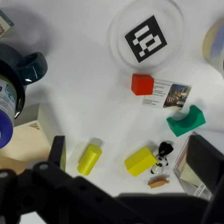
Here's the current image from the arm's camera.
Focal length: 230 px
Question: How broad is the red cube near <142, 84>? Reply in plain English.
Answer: A grasp on the red cube near <142, 84> requires a jaw opening of about 1.5 inches.

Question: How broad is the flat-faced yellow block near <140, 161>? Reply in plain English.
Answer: A grasp on the flat-faced yellow block near <140, 161> requires a jaw opening of about 1.6 inches.

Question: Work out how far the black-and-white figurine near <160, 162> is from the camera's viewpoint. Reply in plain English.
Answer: From where the picture was taken, the black-and-white figurine near <160, 162> is about 19.5 inches away.

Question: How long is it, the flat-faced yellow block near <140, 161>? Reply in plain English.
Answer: The actual length of the flat-faced yellow block near <140, 161> is close to 2.5 inches.

